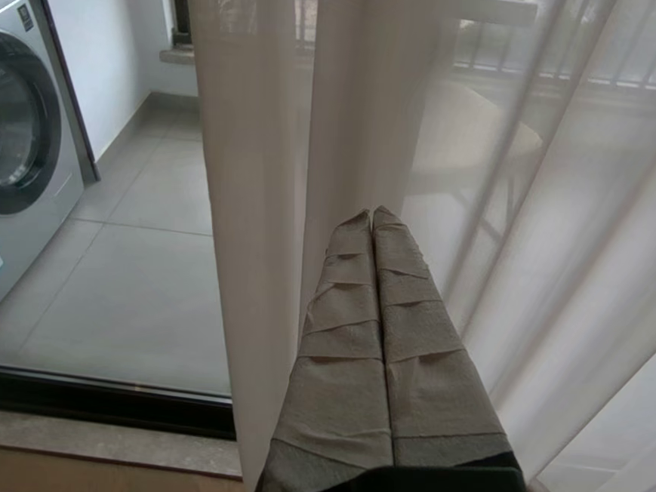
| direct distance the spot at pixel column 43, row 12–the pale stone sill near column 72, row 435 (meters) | 1.15 |
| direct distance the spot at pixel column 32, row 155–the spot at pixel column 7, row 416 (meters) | 0.71 |
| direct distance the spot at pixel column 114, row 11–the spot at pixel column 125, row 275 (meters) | 1.00 |
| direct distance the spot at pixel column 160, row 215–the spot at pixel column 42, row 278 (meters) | 0.41 |
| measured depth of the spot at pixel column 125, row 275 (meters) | 1.51 |
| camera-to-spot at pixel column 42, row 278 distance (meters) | 1.48 |
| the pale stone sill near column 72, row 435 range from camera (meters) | 1.12 |
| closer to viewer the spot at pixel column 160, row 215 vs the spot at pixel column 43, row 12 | spot at pixel column 43, row 12 |
